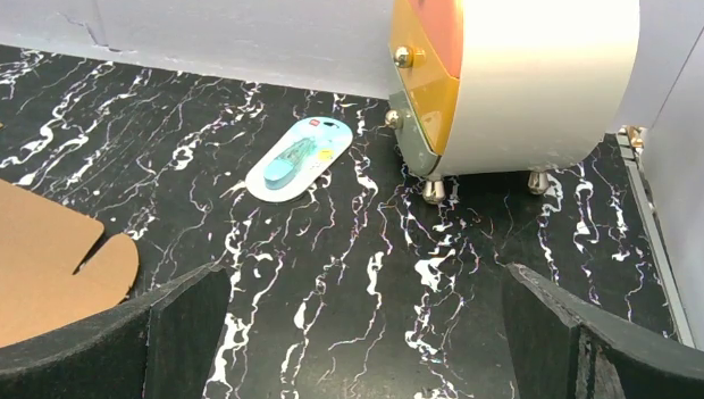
Q1. Is the point at column 9, row 210 nearer to the camera than the point at column 24, row 15, or the other way round?
A1. The point at column 9, row 210

Q2. camera to the point at column 139, row 193 distance pls
Measure in centimetres.
A2. 54.4 cm

Q3. how about the point at column 22, row 181, is it farther than 30 cm from the camera
(Y/N)
A3. Y

Q4. In this photo, does the point at column 315, row 309 lie less than 24 cm from the point the shot was taken from? (Y/N)
A4. N

Q5. With the point at column 687, row 360 as zero, what's the depth of the point at column 50, row 108 in centimetres?
A5. 58.1 cm

Q6. Between the point at column 22, row 181 and the point at column 315, row 309, how far is it in centimetres?
A6. 36.0 cm

